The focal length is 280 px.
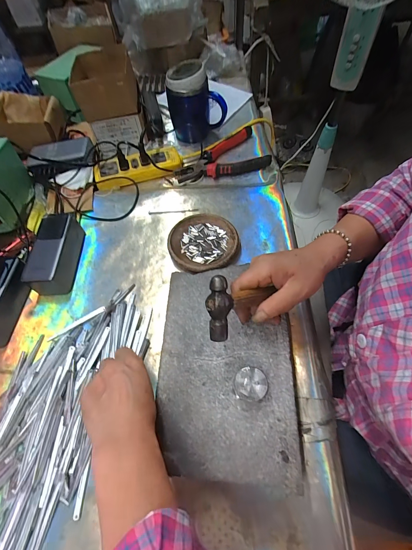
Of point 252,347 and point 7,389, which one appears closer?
point 252,347

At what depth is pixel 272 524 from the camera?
292 mm

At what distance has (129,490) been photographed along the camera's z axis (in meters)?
0.20

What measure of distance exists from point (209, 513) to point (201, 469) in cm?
7.3

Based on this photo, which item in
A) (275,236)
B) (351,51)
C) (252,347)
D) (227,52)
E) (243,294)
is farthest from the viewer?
(227,52)

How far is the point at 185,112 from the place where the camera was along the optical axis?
22.14 inches

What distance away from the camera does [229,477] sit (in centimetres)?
26.7

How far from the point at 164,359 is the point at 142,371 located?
2.9 cm

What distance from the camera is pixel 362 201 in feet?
1.22

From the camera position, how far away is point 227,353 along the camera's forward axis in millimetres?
327

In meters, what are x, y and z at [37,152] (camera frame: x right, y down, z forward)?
(-0.342, -0.250, 0.560)

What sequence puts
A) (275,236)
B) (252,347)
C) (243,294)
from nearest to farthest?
(243,294), (252,347), (275,236)

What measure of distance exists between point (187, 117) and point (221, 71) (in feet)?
0.95

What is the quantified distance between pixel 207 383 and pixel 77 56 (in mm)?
686

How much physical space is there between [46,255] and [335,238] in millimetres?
411

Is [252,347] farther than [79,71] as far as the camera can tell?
No

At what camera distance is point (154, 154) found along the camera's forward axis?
0.56 meters

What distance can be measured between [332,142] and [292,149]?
460 mm

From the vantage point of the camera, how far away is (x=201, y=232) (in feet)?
1.56

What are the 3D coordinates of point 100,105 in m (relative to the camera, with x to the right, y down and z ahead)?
(-0.204, -0.328, 0.533)

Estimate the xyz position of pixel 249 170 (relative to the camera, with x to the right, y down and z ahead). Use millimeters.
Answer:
(90, -215, 568)

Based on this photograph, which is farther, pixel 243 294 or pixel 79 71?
pixel 79 71

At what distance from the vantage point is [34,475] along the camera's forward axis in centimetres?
31.4
